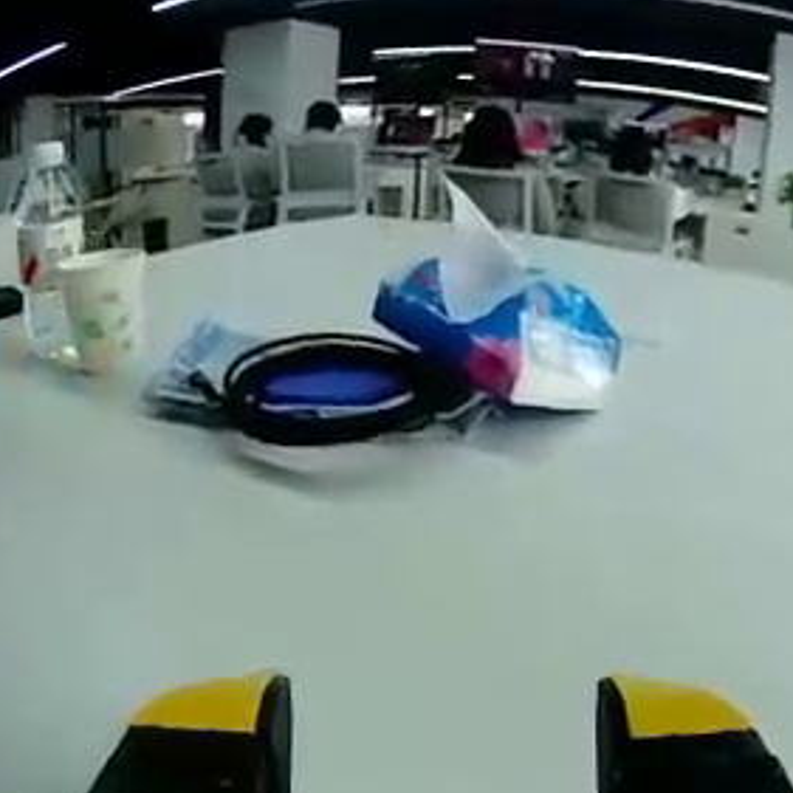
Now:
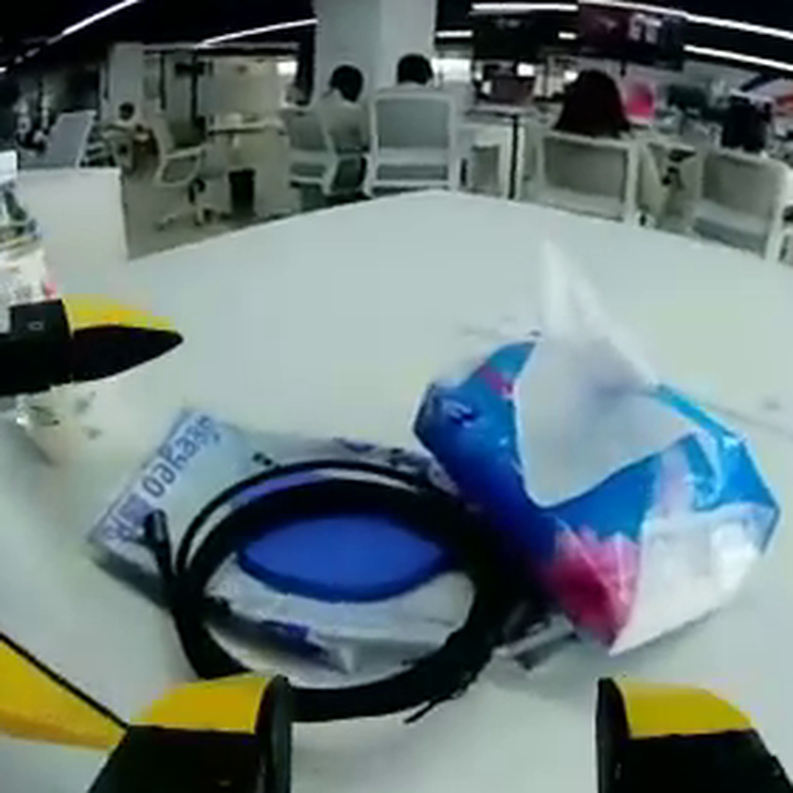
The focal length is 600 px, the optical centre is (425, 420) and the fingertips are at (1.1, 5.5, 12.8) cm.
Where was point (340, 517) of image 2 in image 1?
[324, 368]
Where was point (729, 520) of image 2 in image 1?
[583, 342]
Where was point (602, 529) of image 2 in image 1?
[499, 335]
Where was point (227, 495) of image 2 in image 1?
[247, 357]
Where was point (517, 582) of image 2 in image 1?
[449, 383]
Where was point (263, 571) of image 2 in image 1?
[279, 394]
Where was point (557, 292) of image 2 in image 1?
[460, 218]
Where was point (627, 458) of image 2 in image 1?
[509, 294]
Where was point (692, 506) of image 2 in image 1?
[552, 317]
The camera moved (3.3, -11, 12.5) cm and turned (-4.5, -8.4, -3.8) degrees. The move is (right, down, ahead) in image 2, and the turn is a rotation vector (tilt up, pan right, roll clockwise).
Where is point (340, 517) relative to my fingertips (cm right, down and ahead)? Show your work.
Match in image 1: (324, 368)
Lens distortion: small
With the camera's turn undone = (324, 368) rotated by (4.5, 8.4, 3.8) degrees = (418, 317)
Disparity in y = 317 − 517 = -200 px
Pixels from centre = 317 − 420 = -103 px
Depth = (focal length × move down − pixels from centre × move ahead) / disparity = (600 × (-11) − (-103) × 12.5) / (-200) = (-6600 − (-1287.5)) / (-200) = -5312.5 / (-200) = 26.6 cm
Right of the camera = (x − centre x) × depth / focal length = (340 − 425) × 26.6 / 600 = -3.8 cm
Down from the camera = (y − centre y) × depth / focal length = (517 − 420) × 26.6 / 600 = 4.3 cm
Offset = (right, down, depth) − fingertips = (-3.8, 4.3, 26.6) − (1.1, 5.5, 12.8) = (-4.9, -1.2, 13.8) cm
Between the fingers? no
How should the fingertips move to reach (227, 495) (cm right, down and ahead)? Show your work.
Match in image 1: (247, 357)
Lens distortion: small
With the camera's turn undone = (247, 357) rotated by (4.5, 8.4, 3.8) degrees = (344, 303)
Disparity in y = 303 − 495 = -192 px
Pixels from centre = 303 − 420 = -117 px
Depth = (focal length × move down − pixels from centre × move ahead) / disparity = (600 × (-11) − (-117) × 12.5) / (-192) = (-6600 − (-1462.5)) / (-192) = -5137.5 / (-192) = 26.8 cm
Right of the camera ≈ -9.3 cm
Down from the camera ≈ 3.5 cm
Offset = (right, down, depth) − fingertips = (-9.3, 3.5, 26.8) − (1.1, 5.5, 12.8) = (-10.4, -2.0, 14.0) cm
Between the fingers? no
